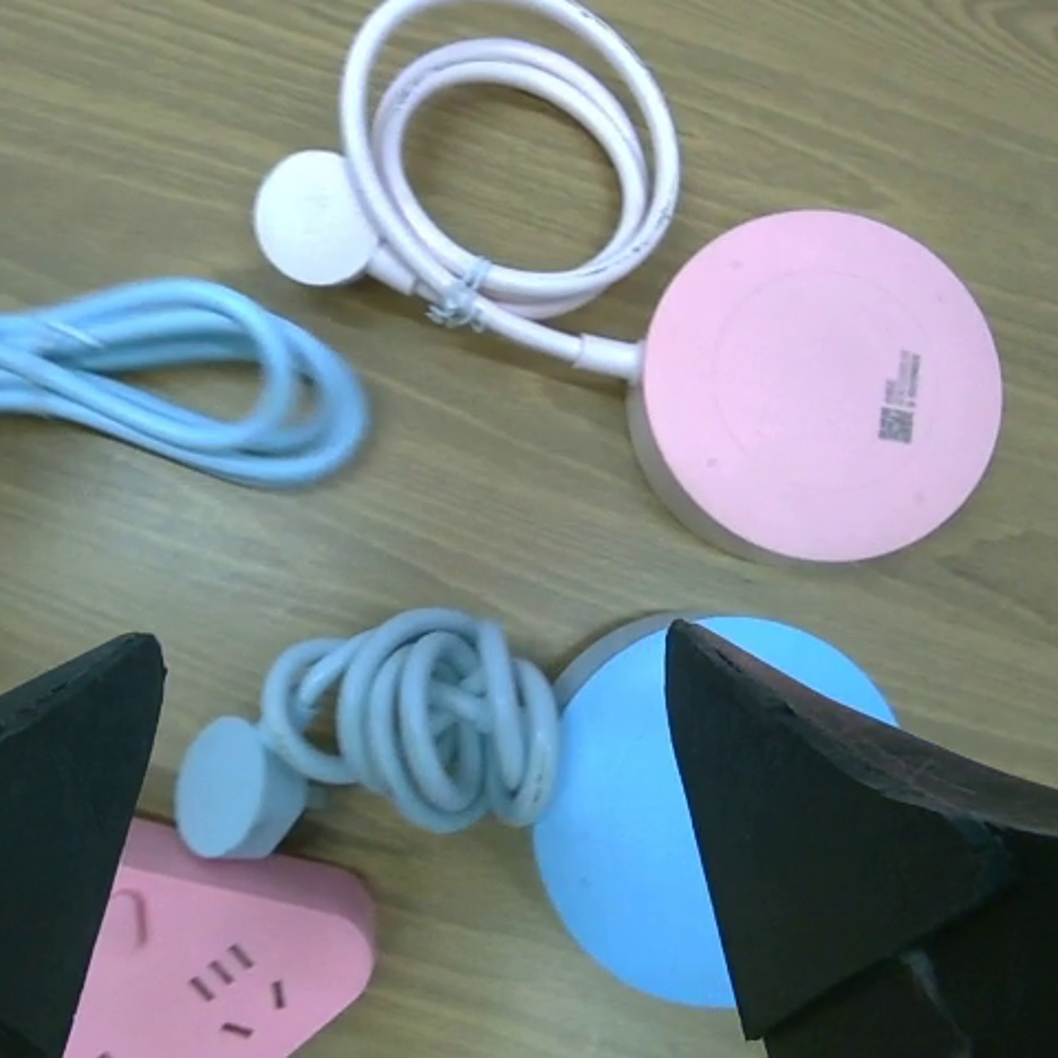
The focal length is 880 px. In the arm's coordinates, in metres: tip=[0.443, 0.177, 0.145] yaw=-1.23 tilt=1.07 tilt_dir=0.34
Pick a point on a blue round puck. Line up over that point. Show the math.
Blue round puck: pixel (624, 827)
Spot straight below the gripper: (420, 666)
Gap right in the picture ~ 0.052 m
Gap up in the picture ~ -0.041 m
Picture right, in the arm's axes = (cos(yaw), sin(yaw)) = (cos(-1.23), sin(-1.23)) = (0.334, -0.942)
Picture up, in the arm's axes = (-sin(yaw), cos(yaw)) = (0.942, 0.334)
Move = gap right * picture right + gap up * picture up = 0.052 * (0.334, -0.942) + (-0.041) * (0.942, 0.334) = (-0.021, -0.063) m
Goal = tip + move = (0.443, 0.177) + (-0.021, -0.063) = (0.422, 0.114) m
Distance to move = sqrt((-0.021)**2 + (-0.063)**2) = 0.066 m
Lined up before the move (within 0.02 m)? 0.066 >= 0.02, so no
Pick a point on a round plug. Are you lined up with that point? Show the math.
Round plug: pixel (239, 790)
Spot straight below the gripper: (420, 666)
Gap right in the picture ~ -0.048 m
Gap up in the picture ~ -0.031 m
Picture right, in the arm's axes = (cos(yaw), sin(yaw)) = (cos(-1.23), sin(-1.23)) = (0.334, -0.942)
Picture up, in the arm's axes = (-sin(yaw), cos(yaw)) = (0.942, 0.334)
Move = gap right * picture right + gap up * picture up = -0.048 * (0.334, -0.942) + (-0.031) * (0.942, 0.334) = (-0.045, 0.035) m
Goal = tip + move = (0.443, 0.177) + (-0.045, 0.035) = (0.398, 0.212) m
Distance to move = sqrt((-0.045)**2 + 0.035**2) = 0.057 m
Lined up (within 0.02 m)? 0.057 >= 0.02, so no
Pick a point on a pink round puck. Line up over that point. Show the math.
Pink round puck: pixel (818, 380)
Spot straight below the gripper: (420, 666)
Gap right in the picture ~ 0.112 m
Gap up in the picture ~ 0.079 m
Picture right, in the arm's axes = (cos(yaw), sin(yaw)) = (cos(-1.23), sin(-1.23)) = (0.334, -0.942)
Picture up, in the arm's axes = (-sin(yaw), cos(yaw)) = (0.942, 0.334)
Move = gap right * picture right + gap up * picture up = 0.112 * (0.334, -0.942) + 0.079 * (0.942, 0.334) = (0.112, -0.079) m
Goal = tip + move = (0.443, 0.177) + (0.112, -0.079) = (0.555, 0.098) m
Distance to move = sqrt(0.112**2 + (-0.079)**2) = 0.137 m
Lined up before the move (within 0.02 m)? 0.137 >= 0.02, so no
